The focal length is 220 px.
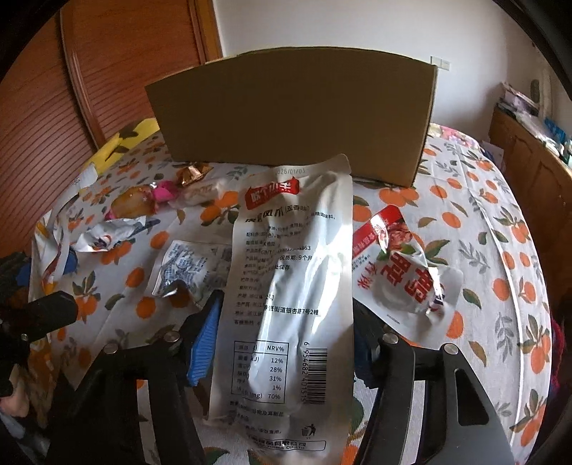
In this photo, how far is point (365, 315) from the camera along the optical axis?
0.085 metres

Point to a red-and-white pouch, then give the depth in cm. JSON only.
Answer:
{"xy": [404, 275], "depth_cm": 11.5}

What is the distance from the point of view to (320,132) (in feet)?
0.580

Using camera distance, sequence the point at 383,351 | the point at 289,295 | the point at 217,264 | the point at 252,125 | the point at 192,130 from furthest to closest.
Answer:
the point at 192,130
the point at 252,125
the point at 217,264
the point at 289,295
the point at 383,351

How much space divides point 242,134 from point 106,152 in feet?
1.994

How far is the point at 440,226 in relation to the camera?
15.1 cm

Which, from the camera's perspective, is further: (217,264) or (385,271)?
(217,264)

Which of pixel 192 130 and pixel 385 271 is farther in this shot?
pixel 192 130

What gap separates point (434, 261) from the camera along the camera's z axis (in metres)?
0.132

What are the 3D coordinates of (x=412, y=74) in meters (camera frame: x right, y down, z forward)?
(0.095, -0.118, 0.105)

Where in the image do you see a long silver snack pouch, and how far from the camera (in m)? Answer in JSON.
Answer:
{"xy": [289, 286], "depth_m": 0.091}

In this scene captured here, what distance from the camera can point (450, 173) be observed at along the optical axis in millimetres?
198

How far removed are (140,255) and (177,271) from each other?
0.203 feet

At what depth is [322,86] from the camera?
5.57 inches

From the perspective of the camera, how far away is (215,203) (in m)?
0.198

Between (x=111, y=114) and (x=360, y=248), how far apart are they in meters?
0.903

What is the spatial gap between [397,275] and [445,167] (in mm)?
197

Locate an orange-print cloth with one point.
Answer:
(500, 250)

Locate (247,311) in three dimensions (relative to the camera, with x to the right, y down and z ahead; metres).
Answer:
(-0.014, 0.032, 0.091)

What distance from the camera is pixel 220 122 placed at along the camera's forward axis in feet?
0.654
